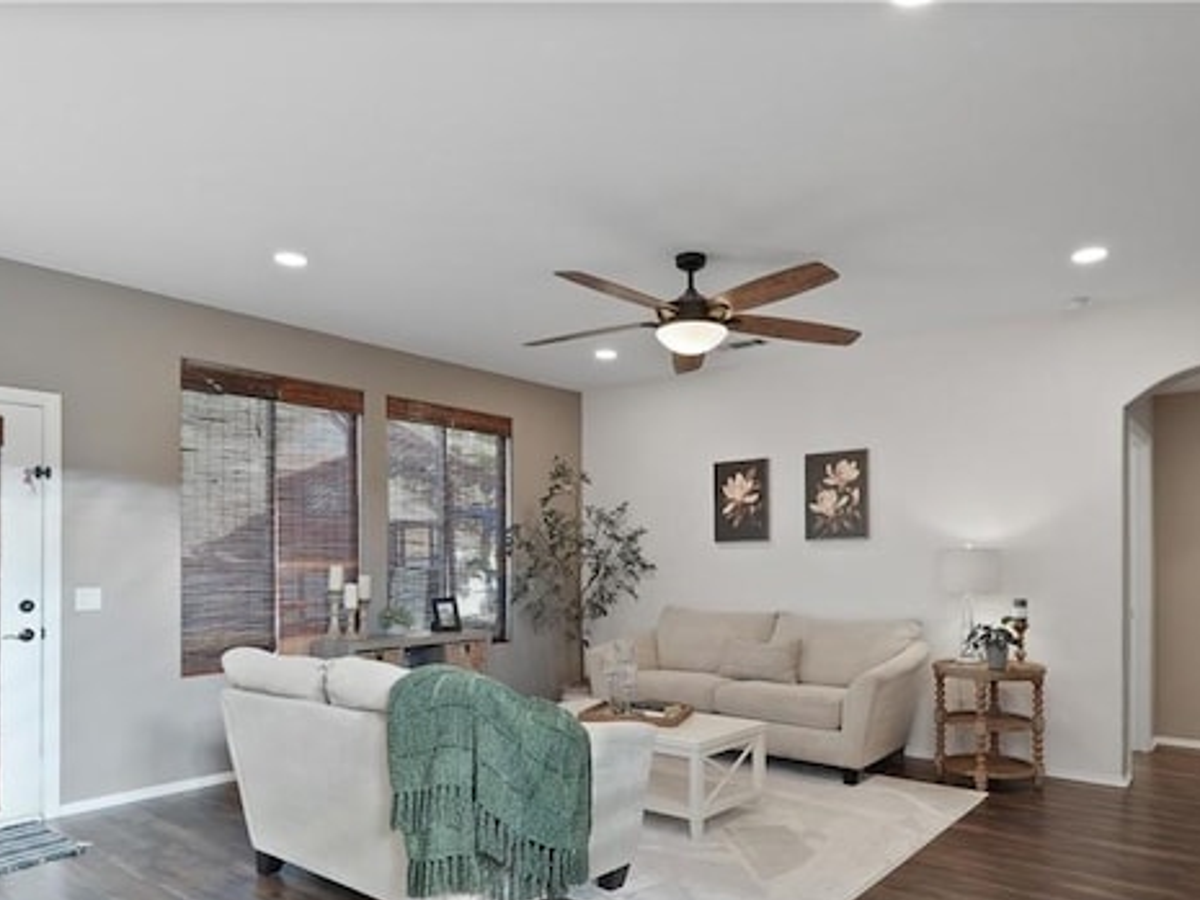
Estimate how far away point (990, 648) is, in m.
5.137
